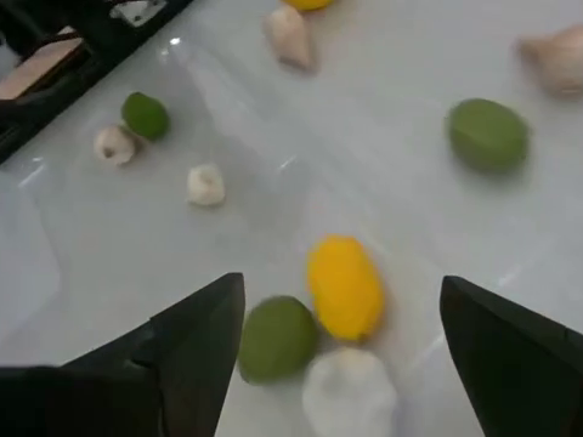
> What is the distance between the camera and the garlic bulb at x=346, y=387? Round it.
It's roughly 0.21 m from the lens.
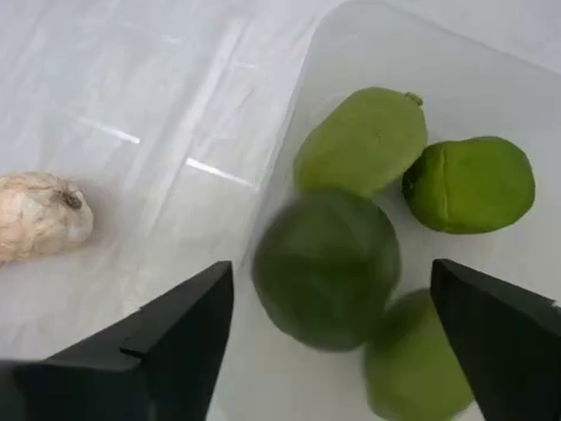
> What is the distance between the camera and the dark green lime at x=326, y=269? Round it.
It's roughly 0.12 m from the lens.
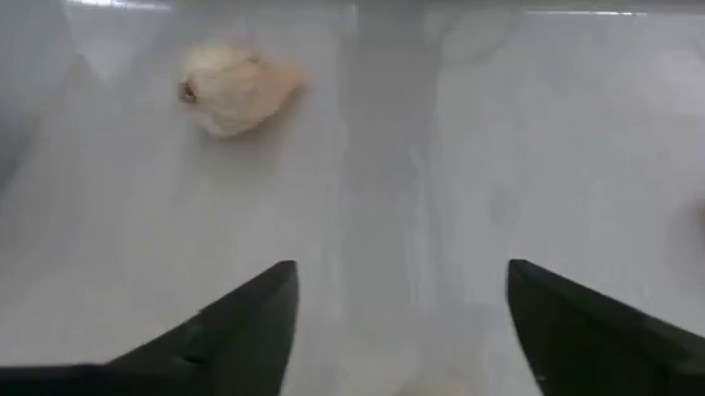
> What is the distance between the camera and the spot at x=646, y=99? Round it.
It's roughly 0.23 m from the lens.
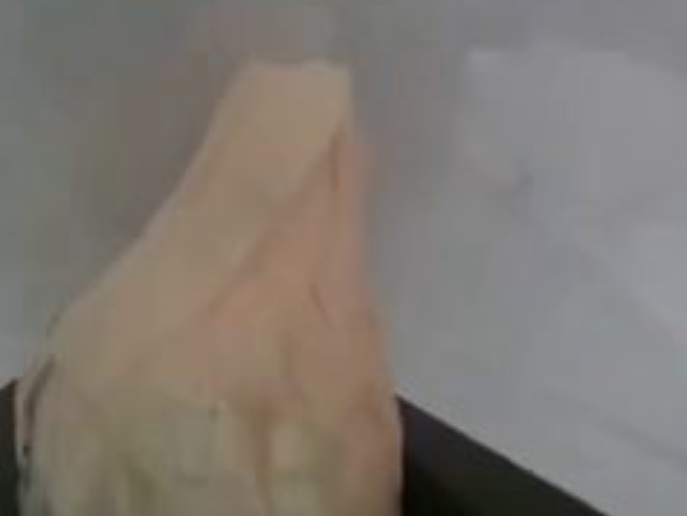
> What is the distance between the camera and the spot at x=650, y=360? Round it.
It's roughly 0.15 m from the lens.
